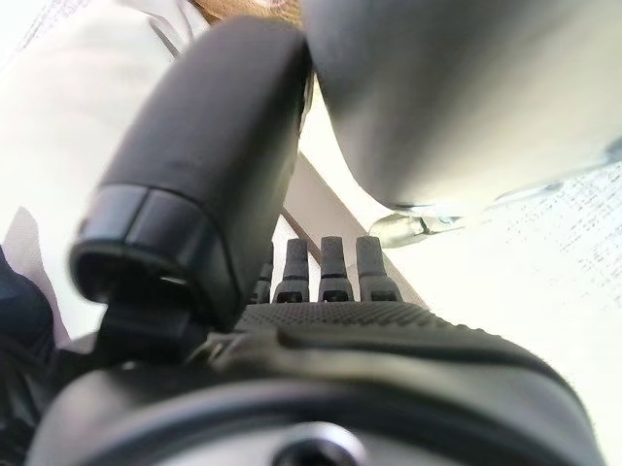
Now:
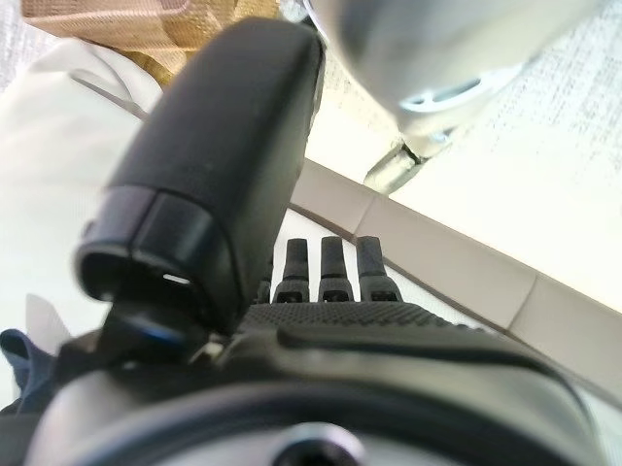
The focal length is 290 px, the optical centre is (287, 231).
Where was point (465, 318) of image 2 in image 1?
hidden
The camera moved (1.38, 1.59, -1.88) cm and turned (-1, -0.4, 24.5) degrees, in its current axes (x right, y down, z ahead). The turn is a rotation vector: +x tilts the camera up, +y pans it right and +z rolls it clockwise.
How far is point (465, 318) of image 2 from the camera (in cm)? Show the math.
Same point in image 1: hidden, so can't triangulate
Estimated depth ≈ 42.5 cm
